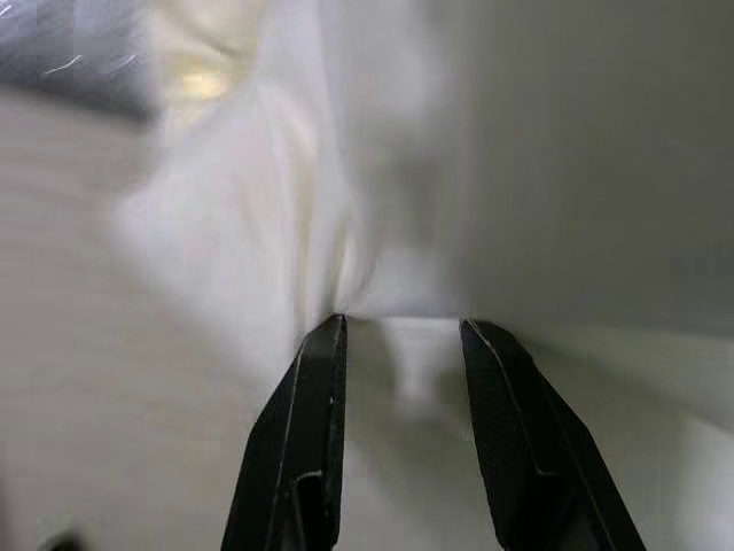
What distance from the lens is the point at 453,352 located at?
0.101 meters

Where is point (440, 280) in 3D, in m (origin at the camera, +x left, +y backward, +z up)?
(-0.015, -0.094, -0.002)

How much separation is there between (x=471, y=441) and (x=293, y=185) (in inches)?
2.69

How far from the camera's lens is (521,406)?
2.95 inches

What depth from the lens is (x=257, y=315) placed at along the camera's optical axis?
0.104 meters

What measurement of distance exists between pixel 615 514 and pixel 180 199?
0.103 meters

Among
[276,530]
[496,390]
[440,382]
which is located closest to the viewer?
[276,530]

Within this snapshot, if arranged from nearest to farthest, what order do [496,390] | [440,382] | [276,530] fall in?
1. [276,530]
2. [496,390]
3. [440,382]

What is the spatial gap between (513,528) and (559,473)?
0.048ft

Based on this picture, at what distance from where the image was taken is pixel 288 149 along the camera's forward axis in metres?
0.096

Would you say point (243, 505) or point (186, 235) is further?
point (186, 235)

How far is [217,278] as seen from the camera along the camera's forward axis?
106 millimetres

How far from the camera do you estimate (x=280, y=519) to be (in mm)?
60

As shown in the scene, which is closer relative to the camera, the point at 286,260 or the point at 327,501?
the point at 327,501

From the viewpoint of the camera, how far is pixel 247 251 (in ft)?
0.336

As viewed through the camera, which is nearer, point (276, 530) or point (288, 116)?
point (276, 530)

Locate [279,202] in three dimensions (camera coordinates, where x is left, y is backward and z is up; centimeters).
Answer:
(1.9, -9.8, 1.5)

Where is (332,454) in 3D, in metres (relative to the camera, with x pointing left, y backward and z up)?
(0.006, -0.070, -0.027)

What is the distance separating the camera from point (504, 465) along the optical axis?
7.7 centimetres

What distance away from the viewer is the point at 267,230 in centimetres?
10.0

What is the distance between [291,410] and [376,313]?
32 mm

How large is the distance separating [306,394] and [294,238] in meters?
0.034
